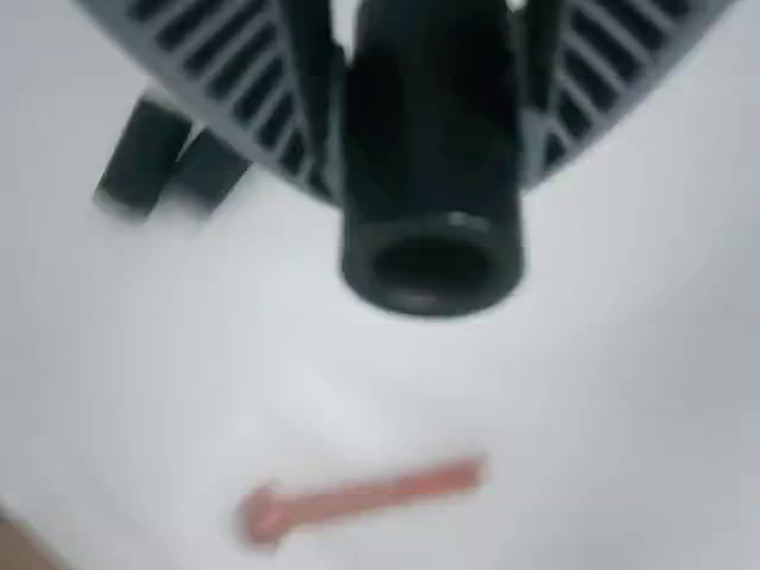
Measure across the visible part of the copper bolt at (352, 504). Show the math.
Actual span ≈ 13.4 cm
Opposite edges: (245, 519), (474, 488)
Span in pixels = √((474 - 245)² + (519 - 488)²) = 231 px
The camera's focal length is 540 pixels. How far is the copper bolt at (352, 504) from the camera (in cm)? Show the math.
Distance from the camera = focal length × actual span / span in pixels = 540 × 13.4 / 231 = 31.3 cm
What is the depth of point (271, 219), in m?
0.341
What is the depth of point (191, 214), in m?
0.345
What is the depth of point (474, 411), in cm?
31.8
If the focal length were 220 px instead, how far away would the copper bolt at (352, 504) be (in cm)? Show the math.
Distance from the camera = focal length × actual span / span in pixels = 220 × 13.4 / 231 = 12.8 cm
